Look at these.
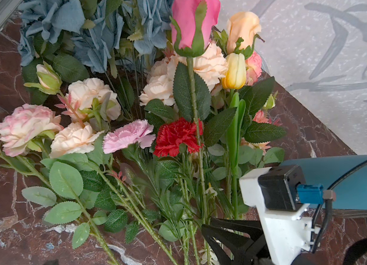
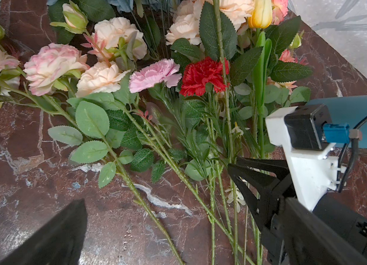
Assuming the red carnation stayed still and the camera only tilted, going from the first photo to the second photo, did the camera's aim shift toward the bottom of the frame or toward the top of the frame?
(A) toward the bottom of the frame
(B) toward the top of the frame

A

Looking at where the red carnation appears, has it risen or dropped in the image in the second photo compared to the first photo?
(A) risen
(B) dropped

A

